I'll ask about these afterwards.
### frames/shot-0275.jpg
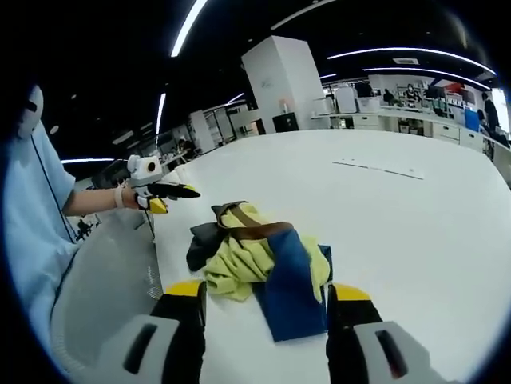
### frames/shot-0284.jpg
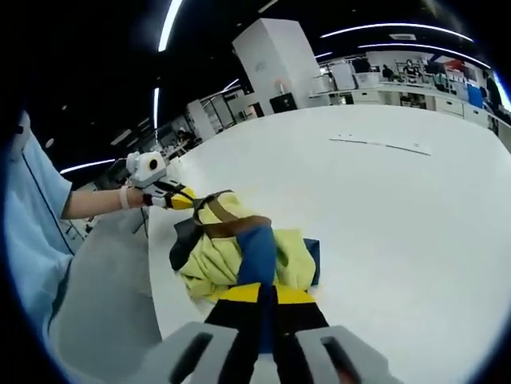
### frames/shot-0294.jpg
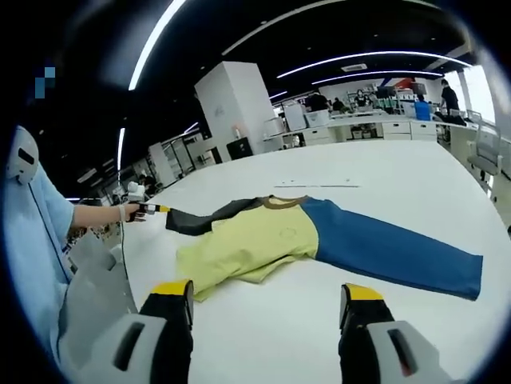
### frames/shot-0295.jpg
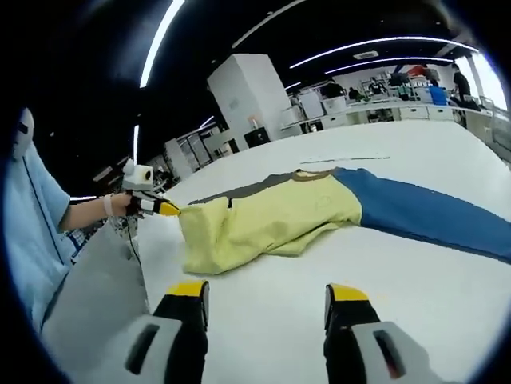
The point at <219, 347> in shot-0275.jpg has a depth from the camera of 14.0 cm.
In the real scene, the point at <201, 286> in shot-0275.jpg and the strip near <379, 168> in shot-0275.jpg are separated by 49.2 cm, point to point.
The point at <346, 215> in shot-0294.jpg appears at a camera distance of 32.7 cm.
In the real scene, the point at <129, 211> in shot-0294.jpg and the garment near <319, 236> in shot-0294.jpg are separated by 61.2 cm, point to point.
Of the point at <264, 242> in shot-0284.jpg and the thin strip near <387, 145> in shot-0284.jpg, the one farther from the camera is the thin strip near <387, 145> in shot-0284.jpg.
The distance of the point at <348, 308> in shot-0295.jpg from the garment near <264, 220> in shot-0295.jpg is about 21.6 cm.
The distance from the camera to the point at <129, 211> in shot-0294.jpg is 46.5 cm.
